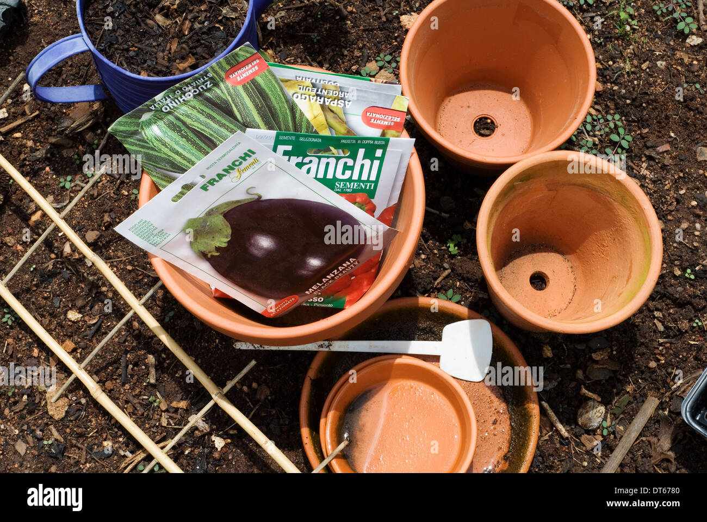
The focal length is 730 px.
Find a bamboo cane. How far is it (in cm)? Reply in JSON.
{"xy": [106, 340], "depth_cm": 84.4}
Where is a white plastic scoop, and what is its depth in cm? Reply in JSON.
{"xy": [450, 350], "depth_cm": 84.6}
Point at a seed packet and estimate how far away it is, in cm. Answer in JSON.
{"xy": [256, 228], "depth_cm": 69.0}
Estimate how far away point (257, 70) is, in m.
0.718
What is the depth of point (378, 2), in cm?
97.8
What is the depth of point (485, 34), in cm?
88.3
